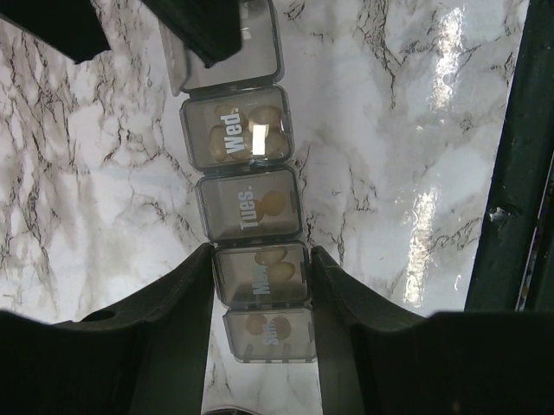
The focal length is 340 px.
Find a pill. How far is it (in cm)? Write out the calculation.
Location: (272, 257)
Edge pixels: (254, 259), (286, 255)
Size in pixels = sqrt((286 - 254)^2 + (259 - 255)^2) = 32 px
True size ≈ 1.3 cm
Distance from the camera = focal length * true size / size in pixels = 340 * 1.3 / 32 = 13.8 cm
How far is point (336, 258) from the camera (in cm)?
21.4
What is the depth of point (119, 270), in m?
0.244
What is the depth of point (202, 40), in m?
0.085
